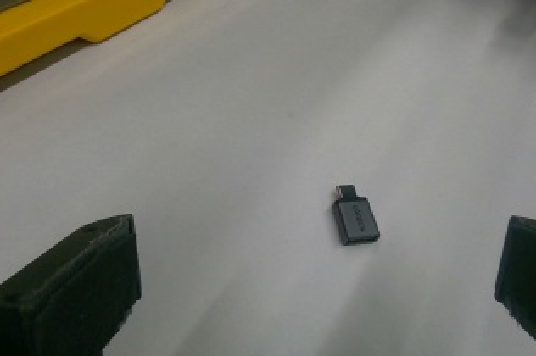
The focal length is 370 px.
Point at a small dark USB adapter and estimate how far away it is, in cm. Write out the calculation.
Position in the image: (358, 229)
Edge pixels: (337, 219), (369, 210)
Span in the image = sqrt((369 - 337)^2 + (219 - 210)^2) = 33 px
True span ≈ 1.4 cm
Depth = focal length * true span / span in the image = 370 * 1.4 / 33 = 15.7 cm
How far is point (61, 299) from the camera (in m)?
0.06
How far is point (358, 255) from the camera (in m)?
0.15
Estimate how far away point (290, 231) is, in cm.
15.0
